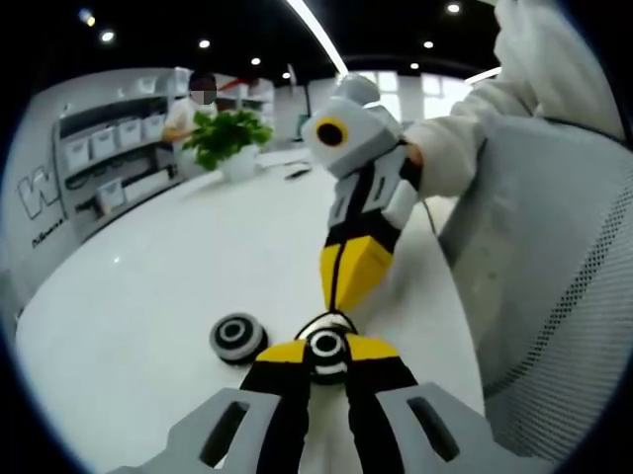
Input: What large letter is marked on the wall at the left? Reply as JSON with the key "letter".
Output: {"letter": "W"}
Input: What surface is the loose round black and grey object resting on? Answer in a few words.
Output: A smooth white tabletop
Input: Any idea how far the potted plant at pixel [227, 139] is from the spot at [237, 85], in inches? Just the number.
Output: 124.8
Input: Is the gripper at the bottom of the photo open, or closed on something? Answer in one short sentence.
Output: The gripper is closed around a small round object.
